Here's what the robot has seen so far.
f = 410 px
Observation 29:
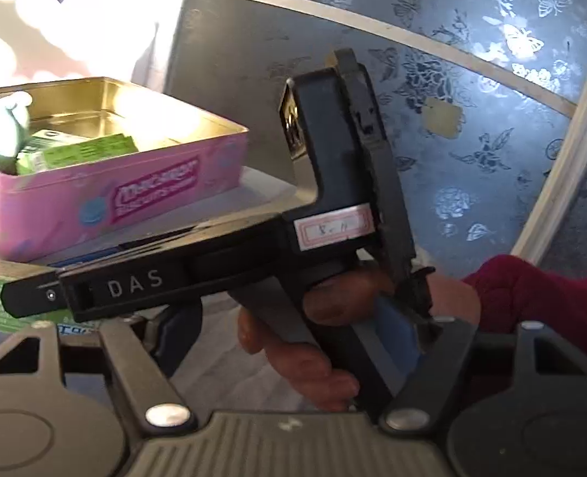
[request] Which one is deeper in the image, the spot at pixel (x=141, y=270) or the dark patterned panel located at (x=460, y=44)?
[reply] dark patterned panel located at (x=460, y=44)
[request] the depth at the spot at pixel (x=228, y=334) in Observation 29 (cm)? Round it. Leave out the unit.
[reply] 27
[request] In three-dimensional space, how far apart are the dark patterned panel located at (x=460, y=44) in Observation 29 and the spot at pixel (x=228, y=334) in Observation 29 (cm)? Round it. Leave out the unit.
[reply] 49
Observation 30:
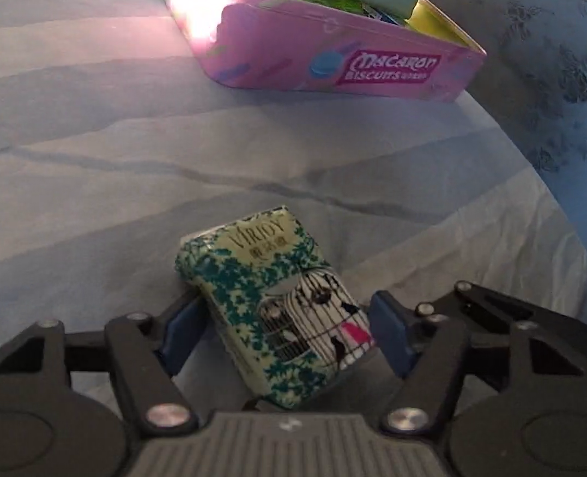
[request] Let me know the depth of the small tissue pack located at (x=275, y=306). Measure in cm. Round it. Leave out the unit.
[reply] 15
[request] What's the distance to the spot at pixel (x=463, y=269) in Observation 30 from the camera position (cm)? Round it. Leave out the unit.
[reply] 26
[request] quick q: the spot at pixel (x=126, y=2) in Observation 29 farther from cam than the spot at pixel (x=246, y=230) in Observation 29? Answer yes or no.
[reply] Yes
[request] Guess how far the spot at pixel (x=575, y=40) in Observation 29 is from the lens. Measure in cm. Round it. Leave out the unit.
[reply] 42
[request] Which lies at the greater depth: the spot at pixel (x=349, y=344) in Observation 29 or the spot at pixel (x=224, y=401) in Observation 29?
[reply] spot at pixel (x=224, y=401) in Observation 29
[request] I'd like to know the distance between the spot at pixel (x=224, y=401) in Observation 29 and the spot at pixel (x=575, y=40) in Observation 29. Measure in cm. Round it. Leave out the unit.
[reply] 61
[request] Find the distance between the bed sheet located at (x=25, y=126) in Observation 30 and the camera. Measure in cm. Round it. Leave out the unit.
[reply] 17
